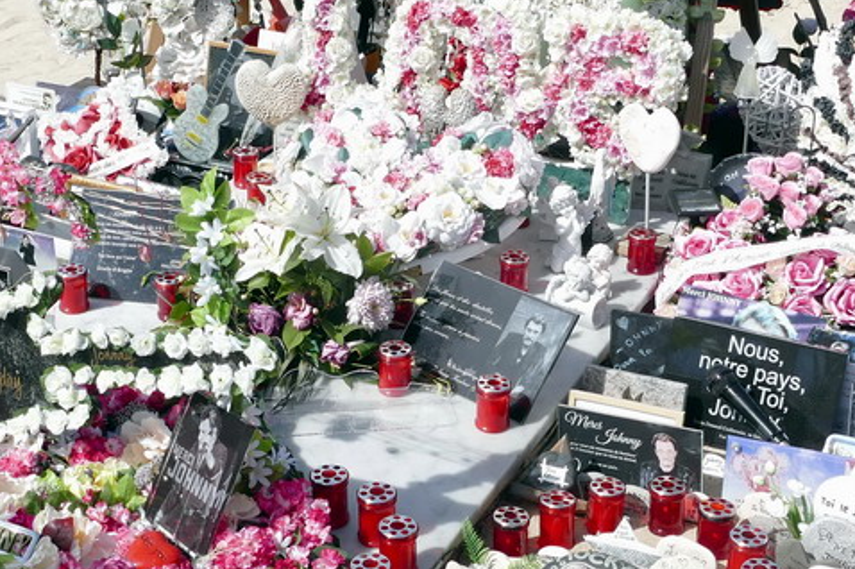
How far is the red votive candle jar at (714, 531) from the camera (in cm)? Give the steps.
Opposite edges: (715, 497), (715, 558)
Actual size ≈ 18.0 cm
Apparent size = 558 - 497 = 61 px
Focal length ≈ 1510 px
Depth = focal length × actual size / apparent size = 1510 × 18.0 / 61 = 445.6 cm
